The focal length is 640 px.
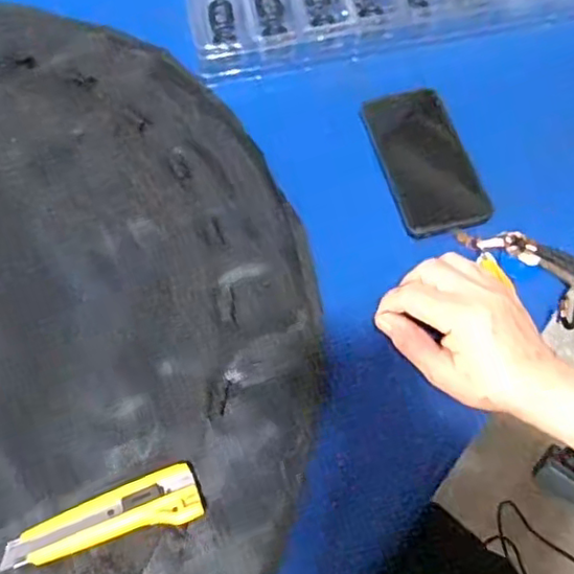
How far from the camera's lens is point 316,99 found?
709mm

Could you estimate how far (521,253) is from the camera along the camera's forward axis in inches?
22.06

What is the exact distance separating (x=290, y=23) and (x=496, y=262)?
348 mm

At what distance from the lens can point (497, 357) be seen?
47.1 cm

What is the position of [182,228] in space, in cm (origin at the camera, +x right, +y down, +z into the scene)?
(-9.6, -5.3, 58.6)

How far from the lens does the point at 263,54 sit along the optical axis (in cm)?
69.8

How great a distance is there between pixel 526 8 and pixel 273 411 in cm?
52.6

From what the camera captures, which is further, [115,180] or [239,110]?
[239,110]

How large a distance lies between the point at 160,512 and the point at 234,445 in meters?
0.078

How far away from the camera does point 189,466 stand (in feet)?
1.542

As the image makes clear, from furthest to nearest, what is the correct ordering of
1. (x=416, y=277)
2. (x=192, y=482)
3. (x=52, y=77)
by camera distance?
(x=52, y=77)
(x=416, y=277)
(x=192, y=482)

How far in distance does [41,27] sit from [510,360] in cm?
62.2

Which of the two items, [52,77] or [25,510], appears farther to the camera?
[52,77]

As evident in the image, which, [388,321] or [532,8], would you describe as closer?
[388,321]

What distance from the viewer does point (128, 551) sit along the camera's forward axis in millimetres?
447

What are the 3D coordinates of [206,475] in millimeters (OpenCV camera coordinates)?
(-61, 143, 478)

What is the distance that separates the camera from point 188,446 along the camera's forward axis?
489 millimetres

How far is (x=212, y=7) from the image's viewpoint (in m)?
0.731

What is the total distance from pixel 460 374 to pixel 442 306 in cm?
5.2

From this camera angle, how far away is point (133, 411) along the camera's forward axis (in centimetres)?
51.1

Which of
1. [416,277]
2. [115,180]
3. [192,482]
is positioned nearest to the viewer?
[192,482]

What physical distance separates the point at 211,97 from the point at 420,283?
0.318 m

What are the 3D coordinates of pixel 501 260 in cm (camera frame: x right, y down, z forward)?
(18.3, -2.2, 56.3)
